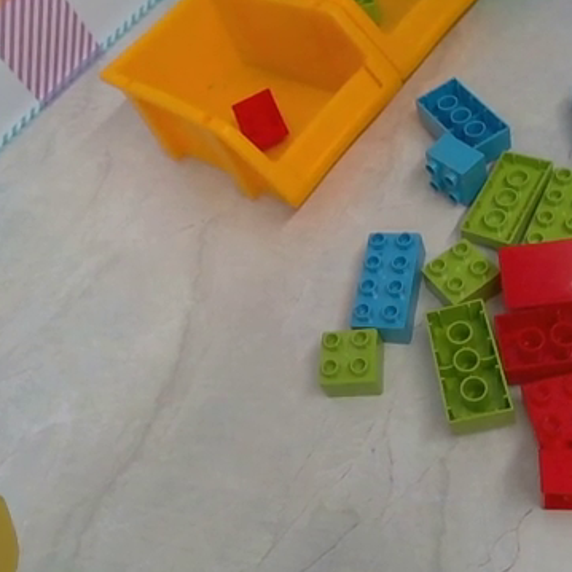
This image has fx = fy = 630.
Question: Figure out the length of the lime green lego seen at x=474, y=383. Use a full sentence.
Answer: At full length, the lime green lego seen at x=474, y=383 measures close to 6.8cm.

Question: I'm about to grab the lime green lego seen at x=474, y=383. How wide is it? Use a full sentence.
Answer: Side to side, the width of the lime green lego seen at x=474, y=383 is about 3.1cm.

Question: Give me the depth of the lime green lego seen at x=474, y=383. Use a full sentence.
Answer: The z-distance from the camera to the lime green lego seen at x=474, y=383 is 31.2cm.

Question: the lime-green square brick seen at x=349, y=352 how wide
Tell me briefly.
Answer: The lime-green square brick seen at x=349, y=352 is roughly 3.4cm across.

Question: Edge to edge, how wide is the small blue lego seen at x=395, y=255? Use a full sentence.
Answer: To grasp the small blue lego seen at x=395, y=255, the gripper must open about 3.4cm.

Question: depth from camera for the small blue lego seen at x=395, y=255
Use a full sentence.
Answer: The depth at the small blue lego seen at x=395, y=255 is 36.0cm.

